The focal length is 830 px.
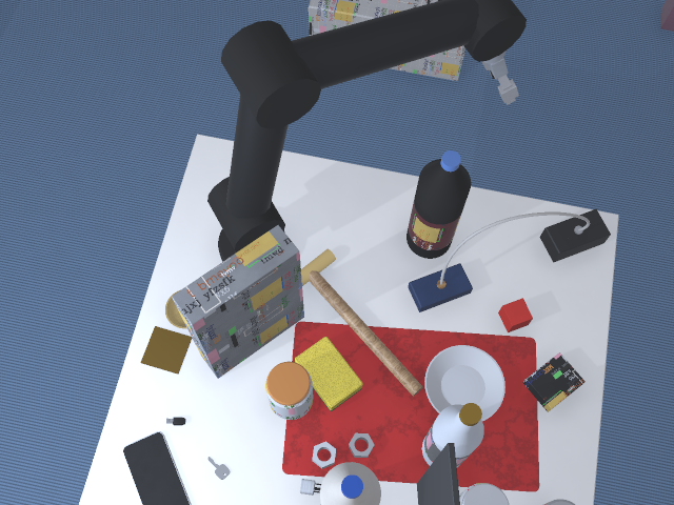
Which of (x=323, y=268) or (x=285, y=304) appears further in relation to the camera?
(x=323, y=268)

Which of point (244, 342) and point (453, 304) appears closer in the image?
point (244, 342)

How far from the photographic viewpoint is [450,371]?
1.505 m

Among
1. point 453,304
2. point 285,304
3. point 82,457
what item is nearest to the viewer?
point 285,304

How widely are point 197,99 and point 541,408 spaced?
1632 mm

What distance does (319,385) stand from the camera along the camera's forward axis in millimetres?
1463

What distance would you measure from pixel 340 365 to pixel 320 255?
0.220 metres

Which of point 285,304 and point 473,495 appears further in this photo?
point 285,304

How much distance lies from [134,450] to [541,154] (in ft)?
5.470

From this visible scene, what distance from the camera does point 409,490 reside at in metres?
1.428

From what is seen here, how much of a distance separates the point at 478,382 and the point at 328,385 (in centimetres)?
27.3

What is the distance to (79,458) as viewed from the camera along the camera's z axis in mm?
2231

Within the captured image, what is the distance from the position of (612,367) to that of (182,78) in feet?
5.235

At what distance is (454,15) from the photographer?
1243mm

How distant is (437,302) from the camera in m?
1.536

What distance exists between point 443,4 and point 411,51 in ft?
0.324

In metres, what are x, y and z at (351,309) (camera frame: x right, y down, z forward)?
(0.026, 0.105, 1.529)

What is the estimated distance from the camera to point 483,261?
5.232 ft

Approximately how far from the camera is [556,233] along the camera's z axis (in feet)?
5.145

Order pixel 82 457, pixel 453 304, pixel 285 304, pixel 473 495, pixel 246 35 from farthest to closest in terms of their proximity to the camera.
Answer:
pixel 82 457
pixel 453 304
pixel 285 304
pixel 473 495
pixel 246 35

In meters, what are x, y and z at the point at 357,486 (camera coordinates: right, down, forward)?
(0.028, 0.317, 1.128)

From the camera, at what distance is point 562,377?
4.850ft

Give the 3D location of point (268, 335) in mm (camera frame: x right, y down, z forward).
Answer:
(-123, 147, 1486)
